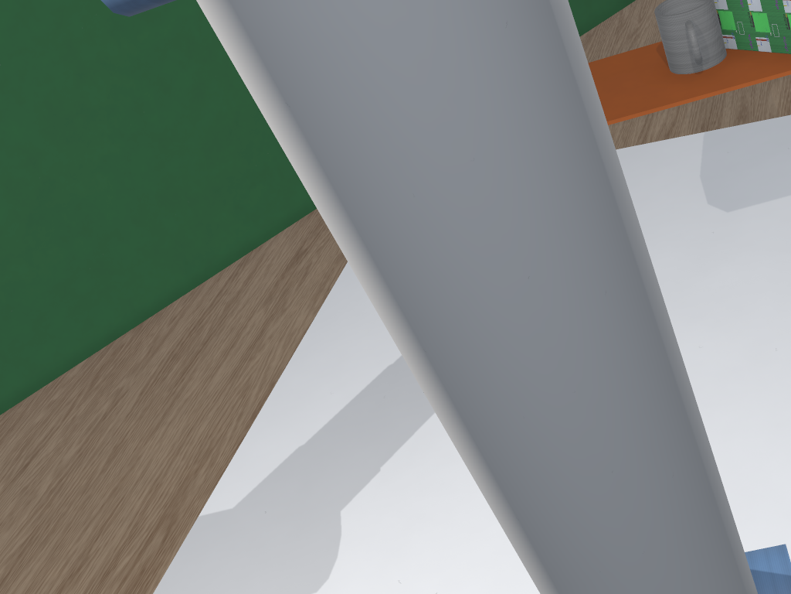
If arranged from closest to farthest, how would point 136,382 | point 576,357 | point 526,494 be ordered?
point 576,357 → point 526,494 → point 136,382

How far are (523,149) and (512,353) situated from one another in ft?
0.139

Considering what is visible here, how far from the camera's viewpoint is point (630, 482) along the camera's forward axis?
24.4 centimetres

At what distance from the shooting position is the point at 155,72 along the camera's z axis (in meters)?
3.212

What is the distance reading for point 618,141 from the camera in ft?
10.611

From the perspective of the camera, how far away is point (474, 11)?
0.166 m

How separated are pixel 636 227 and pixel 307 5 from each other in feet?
0.287

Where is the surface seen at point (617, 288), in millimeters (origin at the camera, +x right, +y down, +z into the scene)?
(39, -1, 214)

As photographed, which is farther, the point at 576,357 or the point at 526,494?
the point at 526,494

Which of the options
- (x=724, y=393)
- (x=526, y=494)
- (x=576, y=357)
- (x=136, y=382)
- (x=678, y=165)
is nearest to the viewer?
(x=576, y=357)

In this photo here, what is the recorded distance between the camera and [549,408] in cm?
22.3

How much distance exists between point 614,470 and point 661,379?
0.020 m

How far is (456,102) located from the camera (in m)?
0.173

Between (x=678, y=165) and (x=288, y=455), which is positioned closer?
(x=288, y=455)

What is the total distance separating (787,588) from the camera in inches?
13.19

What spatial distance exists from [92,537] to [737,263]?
1907mm

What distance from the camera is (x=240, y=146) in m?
3.399

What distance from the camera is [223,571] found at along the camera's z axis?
2.673 ft

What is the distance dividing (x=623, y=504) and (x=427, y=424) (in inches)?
24.84

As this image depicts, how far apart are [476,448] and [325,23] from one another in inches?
4.18

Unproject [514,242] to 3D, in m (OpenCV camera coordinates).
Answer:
(0.019, -0.009, 0.193)

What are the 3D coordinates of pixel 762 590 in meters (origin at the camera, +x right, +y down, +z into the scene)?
(0.101, 0.081, 0.338)

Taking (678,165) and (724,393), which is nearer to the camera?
(724,393)
